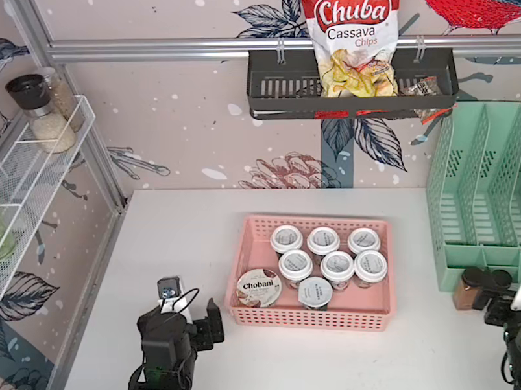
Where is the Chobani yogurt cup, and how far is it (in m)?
(259, 287), 0.993 m
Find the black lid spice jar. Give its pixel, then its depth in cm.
(32, 91), 79.6 cm
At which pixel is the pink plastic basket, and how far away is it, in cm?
(294, 271), 99.7 cm
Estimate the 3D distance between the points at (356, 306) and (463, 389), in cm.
26.9
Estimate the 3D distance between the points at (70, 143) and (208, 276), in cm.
40.5
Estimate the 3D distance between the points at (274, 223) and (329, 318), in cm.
27.4
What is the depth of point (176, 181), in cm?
124.5
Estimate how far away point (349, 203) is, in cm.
125.1
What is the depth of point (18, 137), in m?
0.83
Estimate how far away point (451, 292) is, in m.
1.06
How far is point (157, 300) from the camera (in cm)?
74.9
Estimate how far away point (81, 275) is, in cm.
113.5
